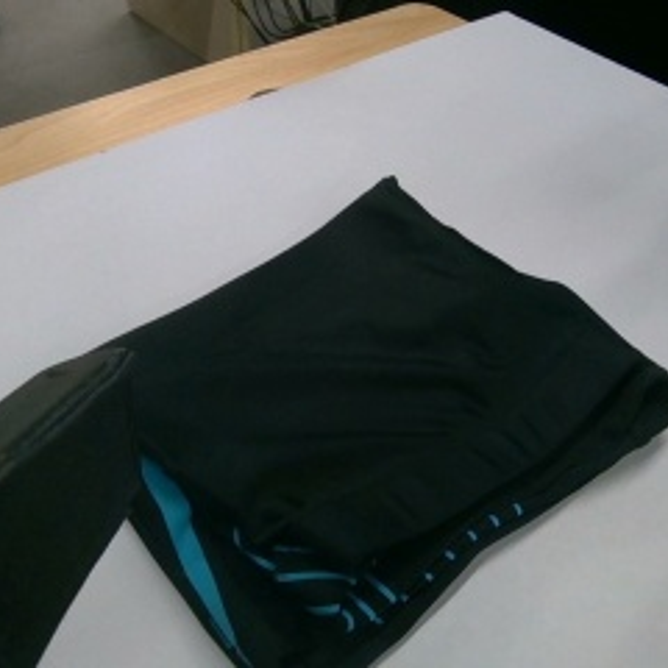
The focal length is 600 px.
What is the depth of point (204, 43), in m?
1.69
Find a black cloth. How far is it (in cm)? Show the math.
Location: (391, 393)
Edge pixels: (162, 564), (524, 276)
Size in the image = √((524 - 162)² + (564 - 276)²) = 463 px
Physical size ≈ 18.5 cm
Depth = focal length × physical size / size in the image = 600 × 18.5 / 463 = 24.0 cm
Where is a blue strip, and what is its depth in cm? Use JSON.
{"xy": [162, 485], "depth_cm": 21.1}
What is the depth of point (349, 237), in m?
0.30
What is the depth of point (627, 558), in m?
0.22
